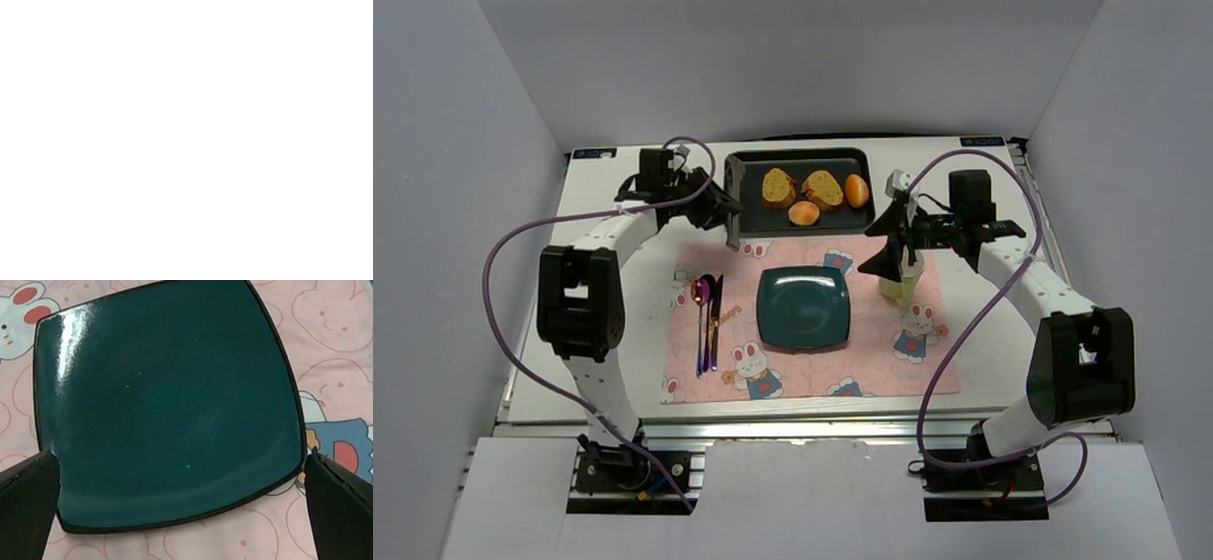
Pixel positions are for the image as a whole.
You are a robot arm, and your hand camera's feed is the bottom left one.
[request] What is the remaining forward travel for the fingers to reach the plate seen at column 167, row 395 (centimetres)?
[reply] 14
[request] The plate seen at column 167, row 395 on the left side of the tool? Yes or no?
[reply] yes
